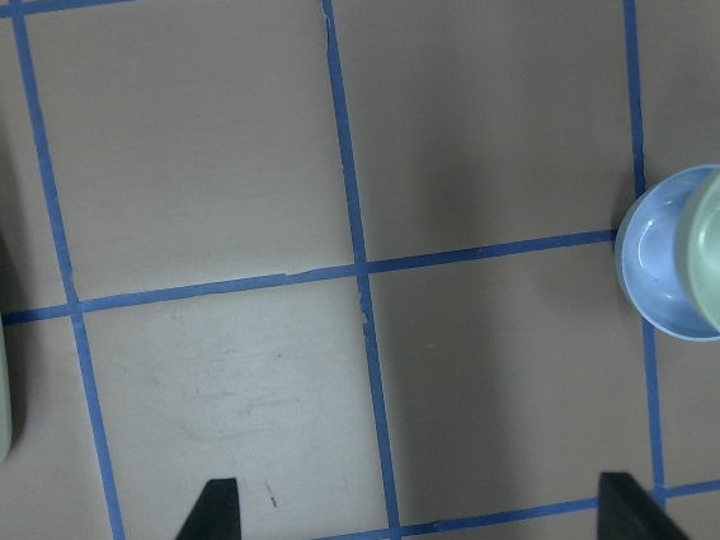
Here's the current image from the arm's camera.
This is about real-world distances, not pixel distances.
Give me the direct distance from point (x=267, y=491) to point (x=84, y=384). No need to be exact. 18 cm
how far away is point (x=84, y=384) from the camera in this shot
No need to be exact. 50 cm
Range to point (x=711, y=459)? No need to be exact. 52 cm
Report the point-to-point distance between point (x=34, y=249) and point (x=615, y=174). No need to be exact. 49 cm
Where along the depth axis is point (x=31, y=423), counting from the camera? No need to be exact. 50 cm
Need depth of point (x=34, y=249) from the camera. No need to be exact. 49 cm
